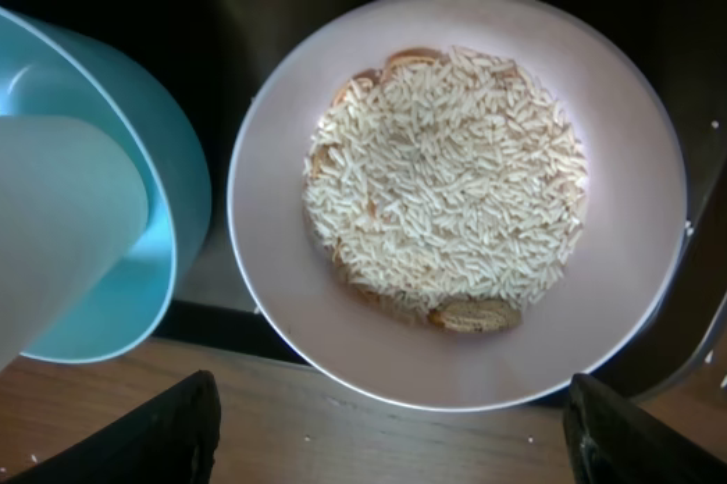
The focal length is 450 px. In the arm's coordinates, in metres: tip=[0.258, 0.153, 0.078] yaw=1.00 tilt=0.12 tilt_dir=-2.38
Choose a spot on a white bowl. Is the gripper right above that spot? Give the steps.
White bowl: at (420, 367)
Spot straight below the gripper: (411, 267)
Offset right in the image ≈ 0.005 m
Offset up in the image ≈ -0.029 m
Image right, in the arm's axes = (cos(yaw), sin(yaw)) = (cos(1.00), sin(1.00)) = (0.540, 0.841)
Image up, in the arm's axes = (-sin(yaw), cos(yaw)) = (-0.841, 0.540)
Move = offset right × image right + offset up × image up = 0.005 × (0.540, 0.841) + (-0.029) × (-0.841, 0.540) = (0.027, -0.011) m
Target = tip + move = (0.258, 0.153) + (0.027, -0.011) = (0.285, 0.142) m
Length of the move = √(0.027² + (-0.011)²) = 0.029 m
Lined up (within 0.02 m)? 0.029 ≥ 0.02, so no
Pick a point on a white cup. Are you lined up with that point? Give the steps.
White cup: at (46, 194)
Spot straight below the gripper: (411, 267)
Offset right in the image ≈ -0.103 m
Offset up in the image ≈ 0.033 m
Image right, in the arm's axes = (cos(yaw), sin(yaw)) = (cos(1.00), sin(1.00)) = (0.540, 0.841)
Image up, in the arm's axes = (-sin(yaw), cos(yaw)) = (-0.841, 0.540)
Move = offset right × image right + offset up × image up = -0.103 × (0.540, 0.841) + 0.033 × (-0.841, 0.540) = (-0.083, -0.069) m
Target = tip + move = (0.258, 0.153) + (-0.083, -0.069) = (0.175, 0.084) m
Length of the move = √((-0.083)² + (-0.069)²) = 0.108 m
Lined up (within 0.02 m)? 0.108 ≥ 0.02, so no
